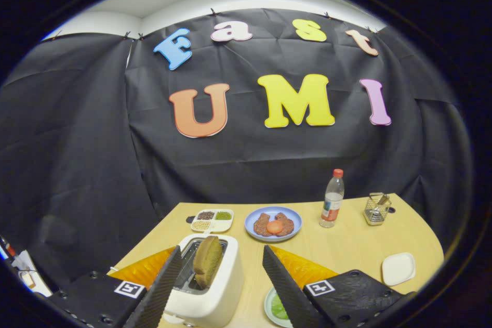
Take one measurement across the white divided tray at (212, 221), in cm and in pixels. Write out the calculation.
True span ≈ 16.6 cm
Edges: (192, 221), (233, 221)
Span in the image = 233 − 192 = 41 px
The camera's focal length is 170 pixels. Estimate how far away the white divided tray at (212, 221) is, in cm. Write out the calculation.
Depth = focal length × true span / span in the image = 170 × 16.6 / 41 = 68.8 cm
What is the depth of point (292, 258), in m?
0.109
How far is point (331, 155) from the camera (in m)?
0.721
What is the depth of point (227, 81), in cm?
73.0
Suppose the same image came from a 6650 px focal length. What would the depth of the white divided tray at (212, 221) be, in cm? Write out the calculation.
Depth = focal length × true span / span in the image = 6650 × 16.6 / 41 = 2692.4 cm
